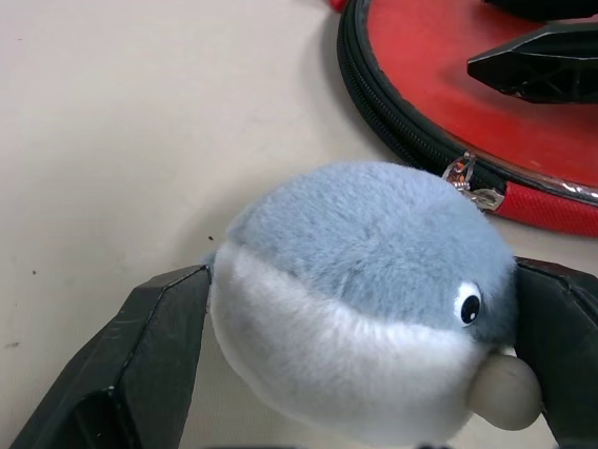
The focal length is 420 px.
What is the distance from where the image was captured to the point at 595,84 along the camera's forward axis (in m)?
0.14

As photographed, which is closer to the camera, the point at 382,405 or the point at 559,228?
the point at 382,405

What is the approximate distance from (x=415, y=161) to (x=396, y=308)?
0.10 m

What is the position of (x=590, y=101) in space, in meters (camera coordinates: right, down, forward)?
(0.107, -0.045, 0.148)

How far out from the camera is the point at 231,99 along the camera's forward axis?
18.9cm

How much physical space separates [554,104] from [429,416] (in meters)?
0.15

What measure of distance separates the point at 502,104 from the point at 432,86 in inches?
1.16

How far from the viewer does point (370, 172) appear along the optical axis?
0.306 ft

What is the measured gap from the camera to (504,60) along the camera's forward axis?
0.15 m

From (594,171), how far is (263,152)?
0.424 ft

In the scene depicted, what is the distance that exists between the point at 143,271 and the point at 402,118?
4.43 inches

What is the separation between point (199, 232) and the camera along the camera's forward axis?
0.511 ft

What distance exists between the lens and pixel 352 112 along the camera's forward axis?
0.608 ft

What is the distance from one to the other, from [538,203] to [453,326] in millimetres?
93

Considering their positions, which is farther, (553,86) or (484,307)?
(553,86)

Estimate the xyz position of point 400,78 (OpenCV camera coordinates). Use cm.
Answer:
(4.2, -6.1, 17.1)

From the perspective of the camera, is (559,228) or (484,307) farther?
(559,228)

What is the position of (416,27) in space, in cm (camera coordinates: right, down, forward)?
(5.3, -9.0, 18.7)

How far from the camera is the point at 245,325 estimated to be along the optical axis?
88 mm

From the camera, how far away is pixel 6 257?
14.8cm

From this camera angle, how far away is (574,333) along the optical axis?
6.9 cm
